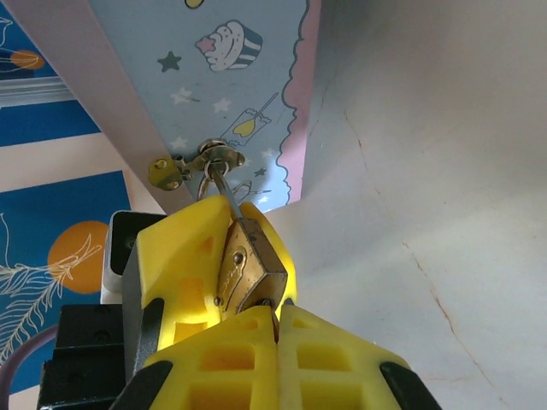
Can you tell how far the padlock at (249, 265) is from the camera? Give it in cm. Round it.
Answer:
10 cm
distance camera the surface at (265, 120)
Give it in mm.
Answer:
134 mm
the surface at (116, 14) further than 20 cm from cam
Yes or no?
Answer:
no
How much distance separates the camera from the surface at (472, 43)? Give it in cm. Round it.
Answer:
9 cm
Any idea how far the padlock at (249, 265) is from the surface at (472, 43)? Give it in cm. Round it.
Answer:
9 cm
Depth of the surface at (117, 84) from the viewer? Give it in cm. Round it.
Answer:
10 cm
